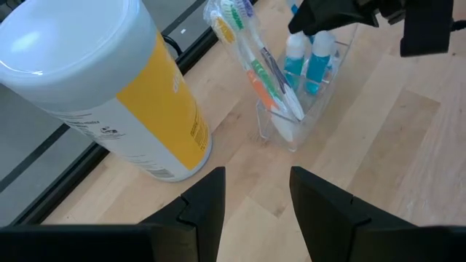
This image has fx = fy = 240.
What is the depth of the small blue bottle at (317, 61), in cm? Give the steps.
Physical span ≈ 2.1 cm
Edges: (309, 59), (327, 65)
Span in the image = √((327 − 309)² + (65 − 59)²) = 19 px
Depth = focal length × physical span / span in the image = 240 × 2.1 / 19 = 26.5 cm
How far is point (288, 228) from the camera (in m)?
0.270
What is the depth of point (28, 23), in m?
0.157
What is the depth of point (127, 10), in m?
0.150
